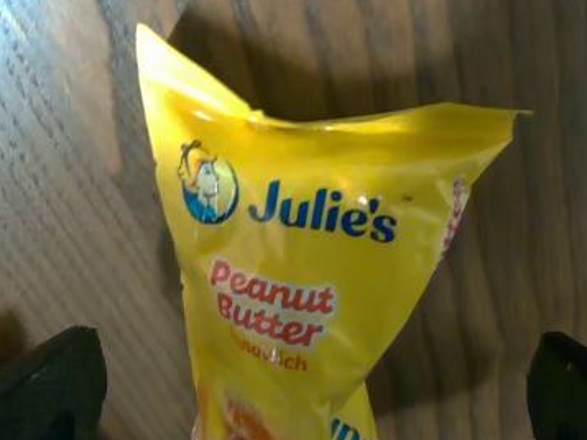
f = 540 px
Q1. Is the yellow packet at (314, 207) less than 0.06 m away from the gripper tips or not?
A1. yes

